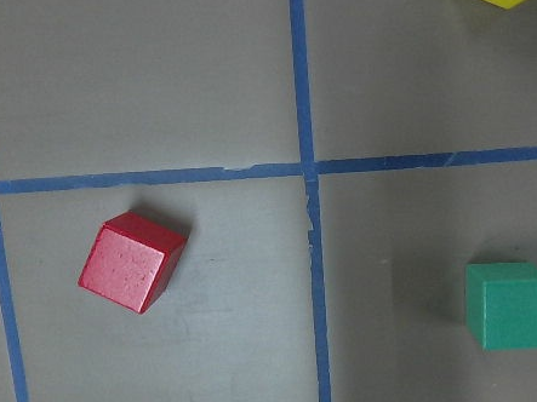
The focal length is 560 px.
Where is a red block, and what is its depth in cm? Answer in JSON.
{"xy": [132, 259], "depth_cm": 37.4}
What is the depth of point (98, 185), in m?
0.42
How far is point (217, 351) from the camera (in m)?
0.44
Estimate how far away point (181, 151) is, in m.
0.41
